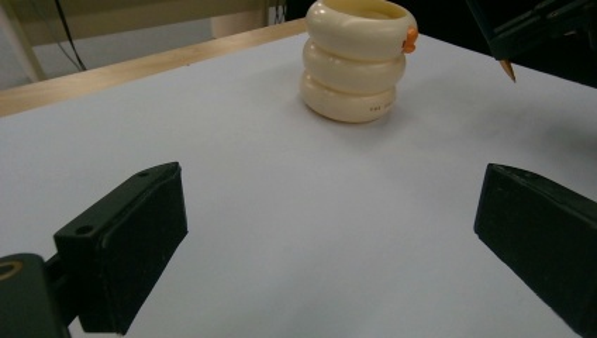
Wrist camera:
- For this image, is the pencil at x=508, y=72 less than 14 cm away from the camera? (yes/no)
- No.
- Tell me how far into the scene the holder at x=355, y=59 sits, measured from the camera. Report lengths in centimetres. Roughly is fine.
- 27 cm.
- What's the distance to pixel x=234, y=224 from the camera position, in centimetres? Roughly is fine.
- 21 cm.
